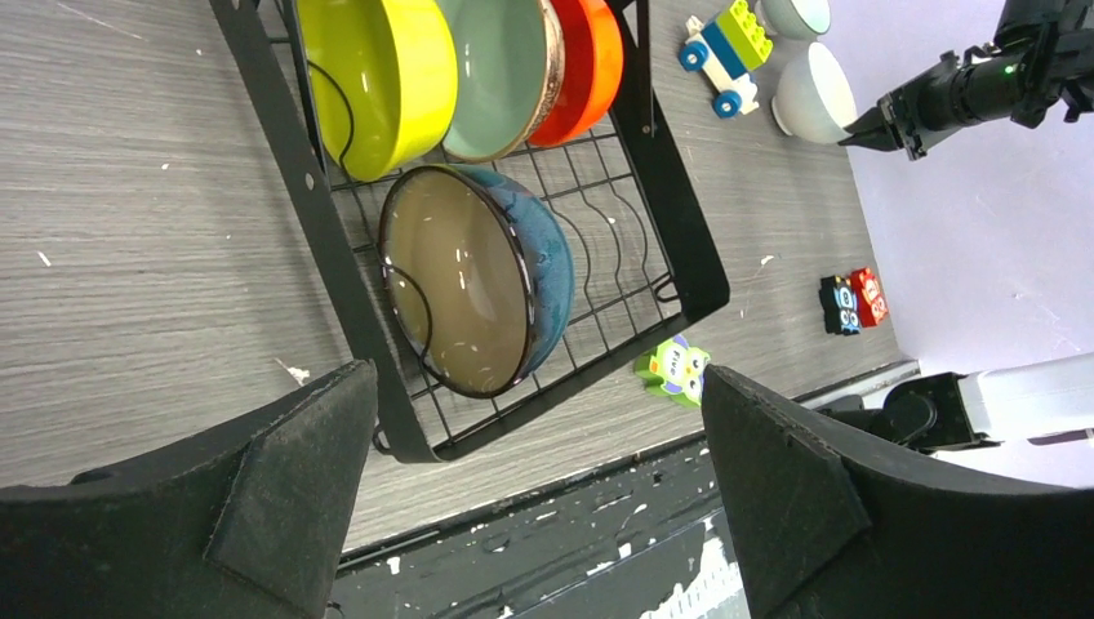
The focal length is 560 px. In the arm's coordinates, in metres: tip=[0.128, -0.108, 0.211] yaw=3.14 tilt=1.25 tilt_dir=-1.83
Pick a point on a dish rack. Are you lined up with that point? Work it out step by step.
Dish rack: at (609, 181)
Where the gripper would land if it went straight down: (319, 430)
Error right in the image: about 0.195 m
Error up in the image: about 0.204 m
Image right, in the arm's axes = (cos(yaw), sin(yaw)) = (cos(3.14), sin(3.14)) = (-1.000, 0.002)
Image up, in the arm's axes = (-sin(yaw), cos(yaw)) = (-0.002, -1.000)
Move = error right * image right + error up * image up = 0.195 * (-1.000, 0.002) + 0.204 * (-0.002, -1.000) = (-0.195, -0.204) m
New position = tip + move = (0.128, -0.108) + (-0.195, -0.204) = (-0.067, -0.312) m
Length of the move = sqrt((-0.195)^2 + (-0.204)^2) = 0.282 m
Lined up (within 0.02 m)? 0.282 >= 0.02, so no
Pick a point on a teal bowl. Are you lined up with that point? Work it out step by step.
Teal bowl: at (507, 32)
Where the gripper would land if it went straight down: (319, 430)
Error right in the image: about 0.057 m
Error up in the image: about 0.228 m
Image right, in the arm's axes = (cos(yaw), sin(yaw)) = (cos(3.14), sin(3.14)) = (-1.000, 0.002)
Image up, in the arm's axes = (-sin(yaw), cos(yaw)) = (-0.002, -1.000)
Move = error right * image right + error up * image up = 0.057 * (-1.000, 0.002) + 0.228 * (-0.002, -1.000) = (-0.057, -0.228) m
New position = tip + move = (0.128, -0.108) + (-0.057, -0.228) = (0.071, -0.336) m
Length of the move = sqrt((-0.057)^2 + (-0.228)^2) = 0.235 m
Lined up (within 0.02 m)? 0.235 >= 0.02, so no
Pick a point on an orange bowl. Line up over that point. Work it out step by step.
Orange bowl: at (590, 26)
Where the gripper would land if it went straight down: (319, 430)
Error right in the image: about 0.098 m
Error up in the image: about 0.235 m
Image right, in the arm's axes = (cos(yaw), sin(yaw)) = (cos(3.14), sin(3.14)) = (-1.000, 0.002)
Image up, in the arm's axes = (-sin(yaw), cos(yaw)) = (-0.002, -1.000)
Move = error right * image right + error up * image up = 0.098 * (-1.000, 0.002) + 0.235 * (-0.002, -1.000) = (-0.098, -0.235) m
New position = tip + move = (0.128, -0.108) + (-0.098, -0.235) = (0.030, -0.343) m
Length of the move = sqrt((-0.098)^2 + (-0.235)^2) = 0.255 m
Lined up already (within 0.02 m)? 0.255 >= 0.02, so no
